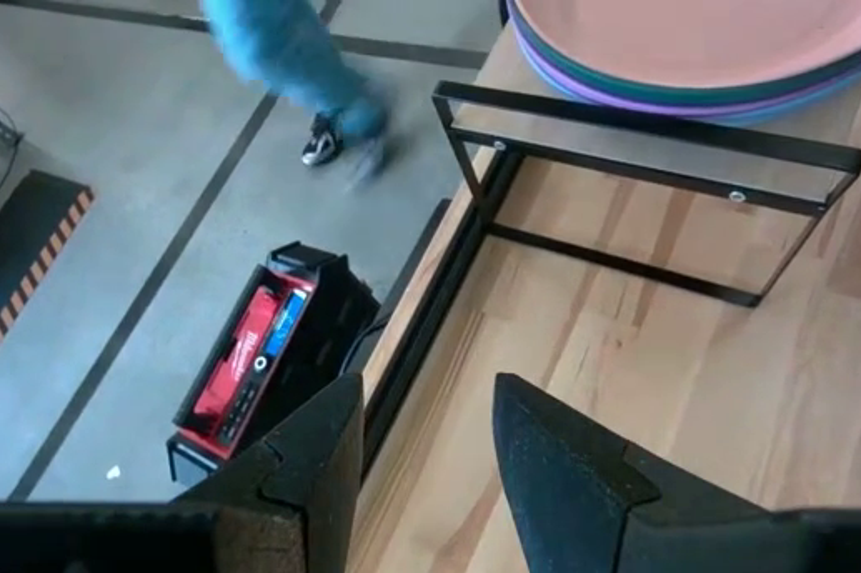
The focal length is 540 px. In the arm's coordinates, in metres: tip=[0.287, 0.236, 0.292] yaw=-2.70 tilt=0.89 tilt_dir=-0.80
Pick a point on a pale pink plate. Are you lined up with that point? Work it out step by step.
Pale pink plate: at (695, 44)
Where the gripper would land if lowered vertically: (569, 527)
Error right in the image ≈ 0.104 m
Error up in the image ≈ 0.197 m
Image right, in the arm's axes = (cos(yaw), sin(yaw)) = (cos(-2.70), sin(-2.70)) = (-0.904, -0.427)
Image up, in the arm's axes = (-sin(yaw), cos(yaw)) = (0.427, -0.904)
Move = error right × image right + error up × image up = 0.104 × (-0.904, -0.427) + 0.197 × (0.427, -0.904) = (-0.010, -0.222) m
Goal = tip + move = (0.287, 0.236) + (-0.010, -0.222) = (0.277, 0.014) m
Distance to move = √((-0.010)² + (-0.222)²) = 0.222 m
Lined up (within 0.02 m)? 0.222 ≥ 0.02, so no
